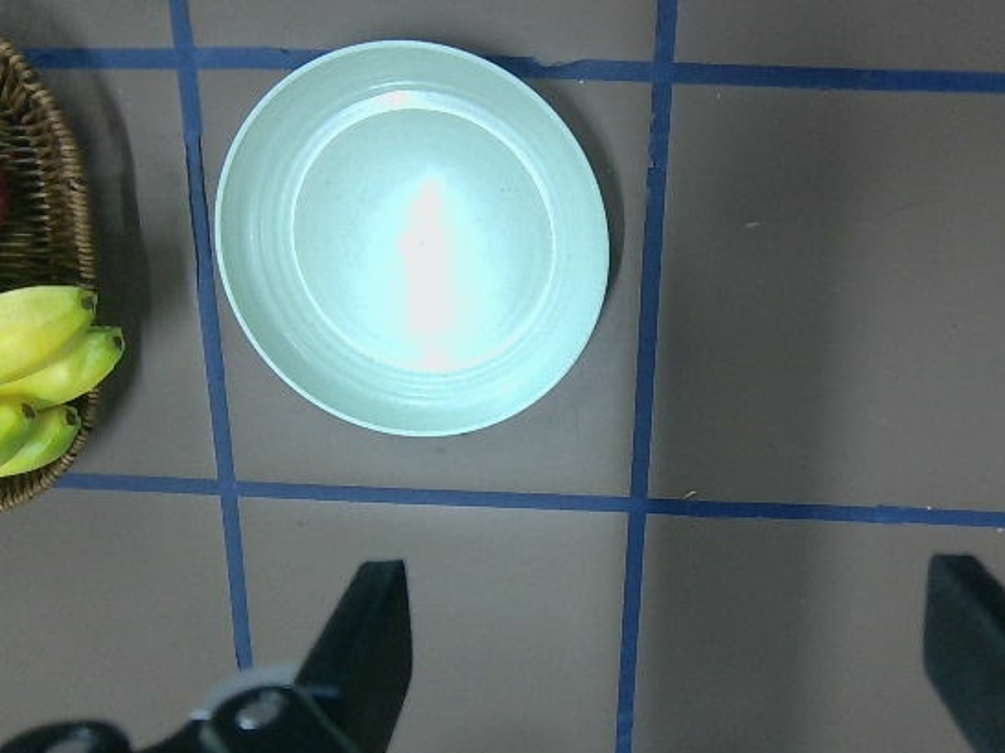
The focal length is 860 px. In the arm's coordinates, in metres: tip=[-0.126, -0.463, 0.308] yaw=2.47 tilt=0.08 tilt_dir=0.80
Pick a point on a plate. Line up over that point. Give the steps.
Plate: at (415, 240)
Where the gripper would land: (642, 274)
Gap right in the image ≈ -0.117 m
Gap up in the image ≈ 0.022 m
Image right, in the arm's axes = (cos(yaw), sin(yaw)) = (cos(2.47), sin(2.47)) = (-0.783, 0.622)
Image up, in the arm's axes = (-sin(yaw), cos(yaw)) = (-0.622, -0.783)
Move = gap right * image right + gap up * image up = -0.117 * (-0.783, 0.622) + 0.022 * (-0.622, -0.783) = (0.078, -0.090) m
New position = tip + move = (-0.126, -0.463) + (0.078, -0.090) = (-0.048, -0.553) m
Length of the move = sqrt(0.078^2 + (-0.090)^2) = 0.119 m
Already lined up (within 0.02 m)? 0.119 >= 0.02, so no
